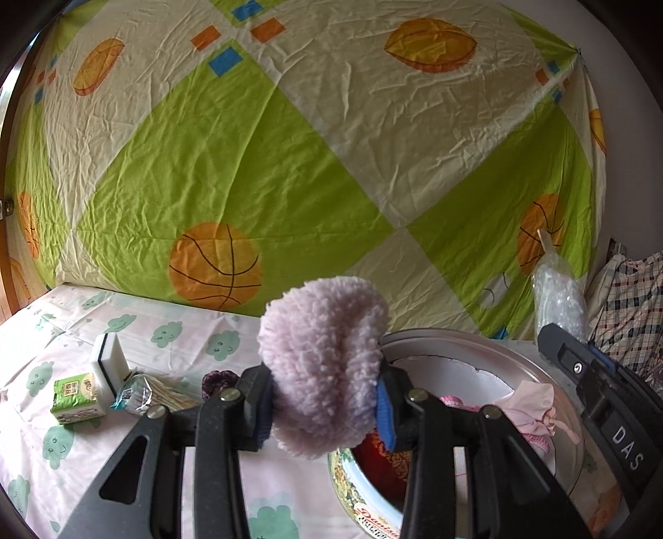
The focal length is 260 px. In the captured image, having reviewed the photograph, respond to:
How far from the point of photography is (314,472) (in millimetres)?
170

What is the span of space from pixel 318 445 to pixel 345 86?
0.342 metres

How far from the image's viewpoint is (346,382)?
0.294 feet

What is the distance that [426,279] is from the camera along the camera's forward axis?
14.78 inches

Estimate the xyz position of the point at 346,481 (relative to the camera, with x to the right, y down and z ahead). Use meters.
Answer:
(0.015, 0.136, 0.135)

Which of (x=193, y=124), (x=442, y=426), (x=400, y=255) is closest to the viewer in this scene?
(x=442, y=426)

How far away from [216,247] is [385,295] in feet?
0.854

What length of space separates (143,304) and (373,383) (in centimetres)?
42.8

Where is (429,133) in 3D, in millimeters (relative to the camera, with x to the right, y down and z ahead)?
(137, -195, 266)

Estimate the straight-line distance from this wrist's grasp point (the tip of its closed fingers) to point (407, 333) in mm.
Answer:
187

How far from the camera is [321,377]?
0.285ft

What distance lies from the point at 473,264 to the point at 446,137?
0.207 meters

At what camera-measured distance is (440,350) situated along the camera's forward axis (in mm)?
307

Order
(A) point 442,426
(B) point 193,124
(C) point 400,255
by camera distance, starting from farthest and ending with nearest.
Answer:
(C) point 400,255
(B) point 193,124
(A) point 442,426

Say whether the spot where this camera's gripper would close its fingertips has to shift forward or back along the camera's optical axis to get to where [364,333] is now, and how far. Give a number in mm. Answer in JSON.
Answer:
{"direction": "back", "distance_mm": 29}

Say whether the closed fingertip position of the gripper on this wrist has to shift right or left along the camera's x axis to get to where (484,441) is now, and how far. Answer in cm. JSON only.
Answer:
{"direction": "right", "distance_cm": 4.8}

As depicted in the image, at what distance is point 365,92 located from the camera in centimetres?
24.4

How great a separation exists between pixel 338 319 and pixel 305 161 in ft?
0.783

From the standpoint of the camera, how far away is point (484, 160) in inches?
10.87

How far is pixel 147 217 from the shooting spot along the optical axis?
0.292 metres

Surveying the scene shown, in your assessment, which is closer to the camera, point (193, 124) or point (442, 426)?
point (442, 426)

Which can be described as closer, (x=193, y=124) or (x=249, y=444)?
(x=249, y=444)

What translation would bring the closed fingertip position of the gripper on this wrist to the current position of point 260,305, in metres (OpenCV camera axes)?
(-0.097, -0.001, 0.250)

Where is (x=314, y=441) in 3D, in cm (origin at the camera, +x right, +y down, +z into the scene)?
(-0.4, 6.0, 8.3)

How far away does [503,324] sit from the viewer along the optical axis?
0.402 meters

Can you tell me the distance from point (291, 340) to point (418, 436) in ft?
0.190

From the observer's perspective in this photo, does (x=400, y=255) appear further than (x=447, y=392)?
Yes
